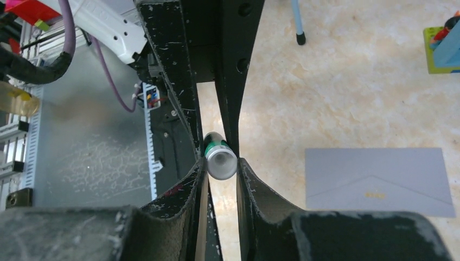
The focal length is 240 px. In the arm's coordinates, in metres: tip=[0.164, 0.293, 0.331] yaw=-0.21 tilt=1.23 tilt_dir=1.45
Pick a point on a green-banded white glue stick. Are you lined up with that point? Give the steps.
Green-banded white glue stick: pixel (221, 157)
Where the gripper would land if lowered straight down: (223, 164)
Offset right in the picture ≈ -0.002 m
Offset up in the picture ≈ 0.004 m
Picture right, in the arm's axes = (cos(yaw), sin(yaw)) = (cos(-0.21), sin(-0.21)) = (0.978, -0.208)
Picture up, in the arm's axes = (-sin(yaw), cos(yaw)) = (0.208, 0.978)
Move = offset right × picture right + offset up × picture up = -0.002 × (0.978, -0.208) + 0.004 × (0.208, 0.978) = (-0.001, 0.004) m
Target = tip + move = (0.164, 0.293) + (-0.001, 0.004) = (0.163, 0.297) m
Length of the move = √((-0.001)² + 0.004²) = 0.004 m
Lined up (within 0.02 m)? 0.004 < 0.02, so yes
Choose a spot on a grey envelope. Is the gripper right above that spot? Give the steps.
Grey envelope: pixel (384, 179)
Where the gripper would land if lowered straight down: (223, 164)
Offset right in the picture ≈ 0.202 m
Offset up in the picture ≈ 0.029 m (as if seen from straight overhead; perspective puts the point's pixel below the landing spot)
Picture right, in the arm's axes = (cos(yaw), sin(yaw)) = (cos(-0.21), sin(-0.21)) = (0.978, -0.208)
Picture up, in the arm's axes = (-sin(yaw), cos(yaw)) = (0.208, 0.978)
Move = offset right × picture right + offset up × picture up = 0.202 × (0.978, -0.208) + 0.029 × (0.208, 0.978) = (0.204, -0.014) m
Target = tip + move = (0.164, 0.293) + (0.204, -0.014) = (0.368, 0.279) m
Length of the move = √(0.204² + (-0.014)²) = 0.204 m
Lined up (within 0.02 m)? 0.204 ≥ 0.02, so no
